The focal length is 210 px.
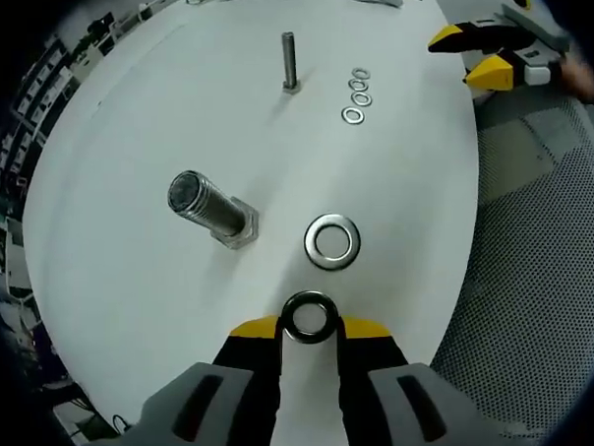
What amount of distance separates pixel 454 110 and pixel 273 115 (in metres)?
0.193

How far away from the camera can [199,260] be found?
0.135 meters

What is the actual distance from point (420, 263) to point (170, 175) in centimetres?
20.8

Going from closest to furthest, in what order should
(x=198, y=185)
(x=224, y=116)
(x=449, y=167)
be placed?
(x=198, y=185), (x=449, y=167), (x=224, y=116)

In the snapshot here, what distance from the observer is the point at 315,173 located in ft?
0.469

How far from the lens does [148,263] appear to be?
0.448ft

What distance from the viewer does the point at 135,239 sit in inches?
5.58

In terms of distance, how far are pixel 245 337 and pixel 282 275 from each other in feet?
0.173

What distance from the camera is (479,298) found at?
0.114 meters

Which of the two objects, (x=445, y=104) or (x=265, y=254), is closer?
(x=265, y=254)

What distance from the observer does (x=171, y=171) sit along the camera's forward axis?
5.99 inches

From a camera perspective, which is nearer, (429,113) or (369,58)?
(429,113)

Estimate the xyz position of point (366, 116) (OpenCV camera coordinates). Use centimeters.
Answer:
(5.7, -9.0, 15.2)

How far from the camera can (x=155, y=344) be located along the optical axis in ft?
0.400

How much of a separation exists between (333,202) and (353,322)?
0.078 meters

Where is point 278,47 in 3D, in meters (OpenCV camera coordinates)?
(-0.025, -0.210, 0.184)

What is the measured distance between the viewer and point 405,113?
15.2cm

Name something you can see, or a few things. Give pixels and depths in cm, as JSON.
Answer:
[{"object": "large threaded stud", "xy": [209, 207], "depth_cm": 8.5}, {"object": "washer", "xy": [311, 316], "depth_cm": 12.3}]
